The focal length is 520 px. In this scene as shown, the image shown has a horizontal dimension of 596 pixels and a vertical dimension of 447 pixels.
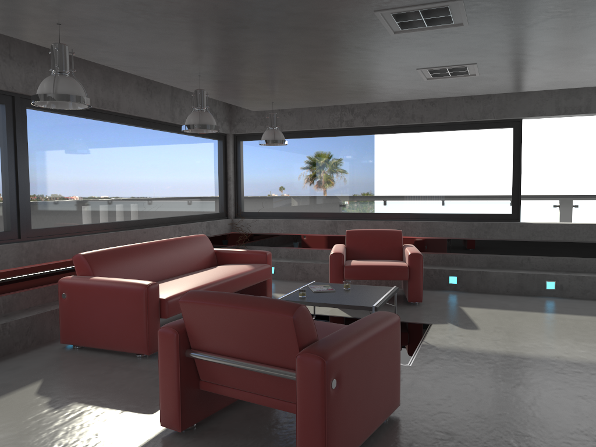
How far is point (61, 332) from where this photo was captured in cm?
485

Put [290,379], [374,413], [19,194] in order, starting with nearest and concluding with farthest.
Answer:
[290,379] < [374,413] < [19,194]

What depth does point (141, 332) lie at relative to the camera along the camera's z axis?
177 inches

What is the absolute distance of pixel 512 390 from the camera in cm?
375

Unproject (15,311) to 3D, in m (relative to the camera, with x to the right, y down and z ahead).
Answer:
(-2.78, 0.87, 5.07)

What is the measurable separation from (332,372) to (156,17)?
8.46ft

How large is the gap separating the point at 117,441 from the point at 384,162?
6197 mm

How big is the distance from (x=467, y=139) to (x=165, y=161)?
4.51 m

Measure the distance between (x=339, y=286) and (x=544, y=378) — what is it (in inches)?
88.1

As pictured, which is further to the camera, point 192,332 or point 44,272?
point 44,272

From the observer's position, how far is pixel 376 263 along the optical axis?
656 cm

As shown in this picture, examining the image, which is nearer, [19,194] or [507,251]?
[19,194]

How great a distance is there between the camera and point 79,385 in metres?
3.93

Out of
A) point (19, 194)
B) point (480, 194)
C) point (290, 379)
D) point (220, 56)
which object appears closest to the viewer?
point (290, 379)

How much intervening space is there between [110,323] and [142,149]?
315cm

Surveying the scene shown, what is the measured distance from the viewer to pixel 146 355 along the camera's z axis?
15.1 ft

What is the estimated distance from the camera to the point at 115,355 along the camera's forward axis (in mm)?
4625

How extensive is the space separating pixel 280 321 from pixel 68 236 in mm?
4049

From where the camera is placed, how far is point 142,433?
314 cm

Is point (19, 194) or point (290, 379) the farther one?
point (19, 194)

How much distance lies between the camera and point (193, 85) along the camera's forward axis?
5.74 m

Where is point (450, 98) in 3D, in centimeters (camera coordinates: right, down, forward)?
(226, -185, 765)

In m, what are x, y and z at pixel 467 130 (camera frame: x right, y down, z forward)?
(2.55, -1.41, 7.77)
